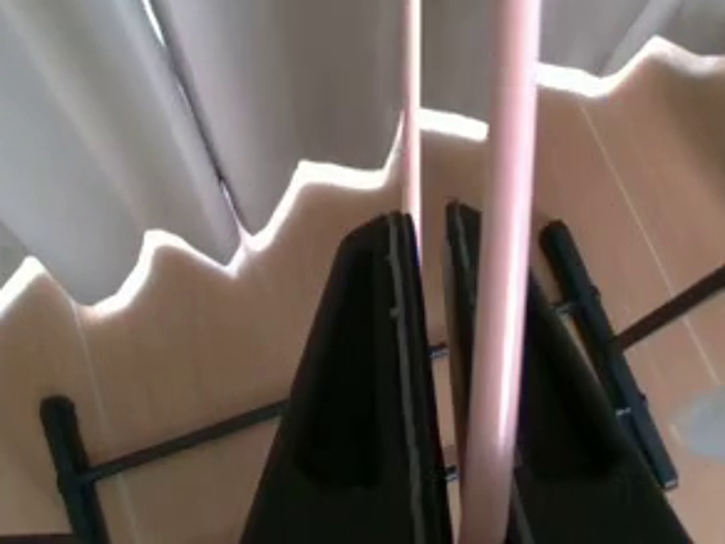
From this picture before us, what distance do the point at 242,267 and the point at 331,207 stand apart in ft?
0.530

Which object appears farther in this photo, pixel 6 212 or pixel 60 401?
pixel 60 401

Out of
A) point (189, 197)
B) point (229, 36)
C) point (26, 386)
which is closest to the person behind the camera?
point (229, 36)

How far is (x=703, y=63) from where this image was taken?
1307 millimetres

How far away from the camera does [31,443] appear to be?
1.121 m

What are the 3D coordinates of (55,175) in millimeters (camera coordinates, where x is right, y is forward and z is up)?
(-336, 890, 107)

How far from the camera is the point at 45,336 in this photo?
1.166 metres

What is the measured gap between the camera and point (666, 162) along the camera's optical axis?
125.5cm

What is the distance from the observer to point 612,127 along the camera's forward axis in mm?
1271

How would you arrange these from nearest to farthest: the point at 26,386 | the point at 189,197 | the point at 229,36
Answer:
the point at 229,36
the point at 189,197
the point at 26,386

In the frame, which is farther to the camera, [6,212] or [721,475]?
[721,475]

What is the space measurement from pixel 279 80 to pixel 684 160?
26.64 inches

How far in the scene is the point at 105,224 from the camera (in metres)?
1.041

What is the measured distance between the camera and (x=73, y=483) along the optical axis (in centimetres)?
107.7

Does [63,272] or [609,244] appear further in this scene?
[609,244]

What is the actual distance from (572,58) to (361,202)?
37.7cm

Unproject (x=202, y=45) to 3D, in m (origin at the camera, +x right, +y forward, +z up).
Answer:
(-0.147, 0.746, 0.208)

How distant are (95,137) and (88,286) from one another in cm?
29.6

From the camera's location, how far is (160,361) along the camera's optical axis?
3.793 feet

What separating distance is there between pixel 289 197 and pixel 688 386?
0.642 meters

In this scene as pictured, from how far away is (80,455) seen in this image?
43.16 inches

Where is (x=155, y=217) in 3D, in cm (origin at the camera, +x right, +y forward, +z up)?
(-28.4, 111.2, 7.6)

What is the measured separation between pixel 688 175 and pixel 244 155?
70.0 cm
